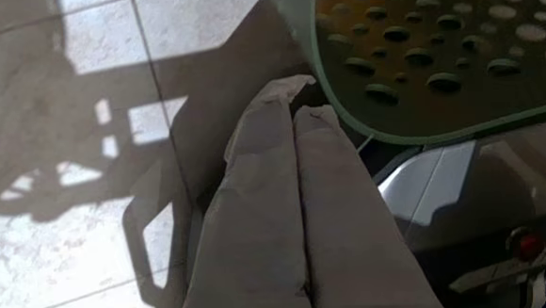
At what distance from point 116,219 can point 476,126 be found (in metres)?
0.47

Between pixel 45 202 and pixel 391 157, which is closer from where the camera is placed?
pixel 391 157

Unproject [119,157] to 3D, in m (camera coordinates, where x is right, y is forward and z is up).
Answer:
(-0.169, 0.661, -0.003)

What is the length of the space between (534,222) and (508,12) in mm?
186

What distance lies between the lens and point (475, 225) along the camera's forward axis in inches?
19.59

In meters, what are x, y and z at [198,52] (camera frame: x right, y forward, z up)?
(-0.078, 0.626, 0.105)

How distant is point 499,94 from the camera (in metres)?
0.36

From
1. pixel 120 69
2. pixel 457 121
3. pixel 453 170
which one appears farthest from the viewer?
pixel 120 69

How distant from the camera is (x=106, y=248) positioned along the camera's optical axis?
0.72 m

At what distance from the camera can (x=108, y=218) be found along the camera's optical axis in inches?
27.57

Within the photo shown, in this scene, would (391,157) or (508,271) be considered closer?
(391,157)

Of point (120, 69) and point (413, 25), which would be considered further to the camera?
point (120, 69)

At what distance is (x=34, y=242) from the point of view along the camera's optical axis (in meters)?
0.69

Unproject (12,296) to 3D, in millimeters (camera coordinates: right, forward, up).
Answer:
(-314, 719, -171)

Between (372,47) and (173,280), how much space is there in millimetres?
484

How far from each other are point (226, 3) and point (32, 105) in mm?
219

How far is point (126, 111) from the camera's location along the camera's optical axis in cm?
63.5

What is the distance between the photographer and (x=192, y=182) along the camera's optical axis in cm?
70.7

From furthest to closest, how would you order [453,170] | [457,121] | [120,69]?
[120,69] → [453,170] → [457,121]

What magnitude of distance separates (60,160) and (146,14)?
184 mm

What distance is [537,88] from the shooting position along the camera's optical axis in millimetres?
365

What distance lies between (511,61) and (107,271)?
21.16 inches

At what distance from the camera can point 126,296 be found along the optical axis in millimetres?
771
